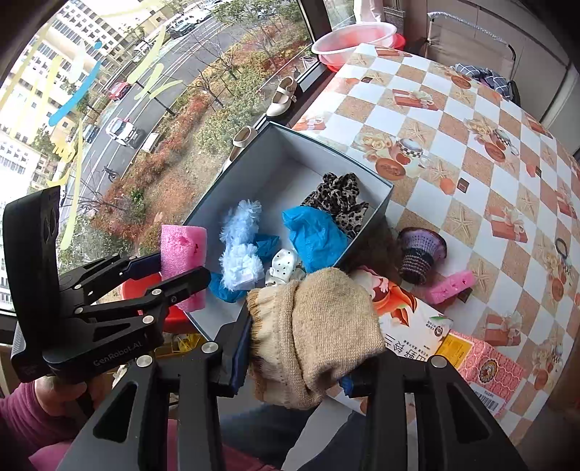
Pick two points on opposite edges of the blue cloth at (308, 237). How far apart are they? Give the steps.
True span ≈ 5.8 cm
Endpoints: (293, 245), (335, 224)
Span in the image = √((335 − 293)² + (245 − 224)²) = 47 px
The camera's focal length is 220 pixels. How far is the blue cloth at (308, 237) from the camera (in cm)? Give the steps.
Distance = focal length × true span / span in the image = 220 × 5.8 / 47 = 27.1 cm
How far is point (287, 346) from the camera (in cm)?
8.1
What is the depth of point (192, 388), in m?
0.05
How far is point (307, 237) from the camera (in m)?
0.26
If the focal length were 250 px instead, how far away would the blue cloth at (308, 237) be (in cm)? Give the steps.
Distance = focal length × true span / span in the image = 250 × 5.8 / 47 = 30.9 cm
